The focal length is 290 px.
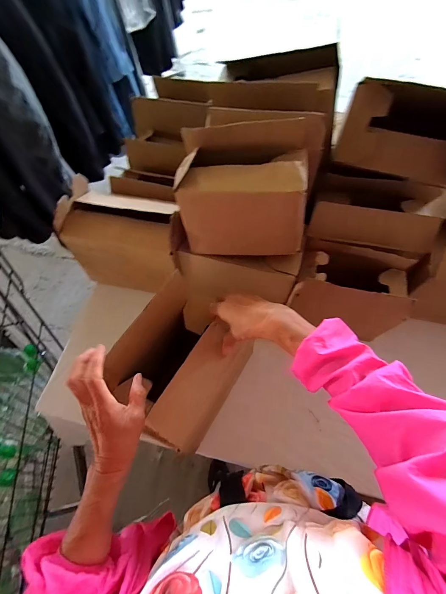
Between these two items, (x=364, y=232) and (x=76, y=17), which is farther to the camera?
(x=76, y=17)

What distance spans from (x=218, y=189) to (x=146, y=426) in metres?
0.37

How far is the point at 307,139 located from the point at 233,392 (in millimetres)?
505

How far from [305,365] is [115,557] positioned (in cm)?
30.2

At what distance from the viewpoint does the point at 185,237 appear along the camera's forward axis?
1.838 ft

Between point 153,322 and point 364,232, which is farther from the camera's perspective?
point 364,232

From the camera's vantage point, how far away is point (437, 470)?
0.22 m

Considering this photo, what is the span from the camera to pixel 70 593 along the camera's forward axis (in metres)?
0.27

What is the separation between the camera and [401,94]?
48.0 centimetres

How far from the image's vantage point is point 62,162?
1047mm

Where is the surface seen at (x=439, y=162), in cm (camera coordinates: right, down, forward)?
(37.3, -23.1, 50.0)

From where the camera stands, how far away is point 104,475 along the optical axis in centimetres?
33.7

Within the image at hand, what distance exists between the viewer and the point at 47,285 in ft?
5.51

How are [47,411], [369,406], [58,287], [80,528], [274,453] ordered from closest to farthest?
[369,406], [80,528], [274,453], [47,411], [58,287]

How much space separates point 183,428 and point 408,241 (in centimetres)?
52.9

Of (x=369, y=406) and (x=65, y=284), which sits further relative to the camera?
(x=65, y=284)

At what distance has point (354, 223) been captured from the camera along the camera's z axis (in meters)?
0.59

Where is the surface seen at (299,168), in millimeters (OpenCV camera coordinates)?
(114, -190, 431)

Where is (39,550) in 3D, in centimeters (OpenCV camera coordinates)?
(-19.8, 27.3, 31.3)

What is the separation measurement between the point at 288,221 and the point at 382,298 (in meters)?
0.22

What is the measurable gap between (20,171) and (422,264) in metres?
1.16

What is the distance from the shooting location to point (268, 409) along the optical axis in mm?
611

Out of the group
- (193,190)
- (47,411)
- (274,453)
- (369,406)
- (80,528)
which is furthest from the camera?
(47,411)
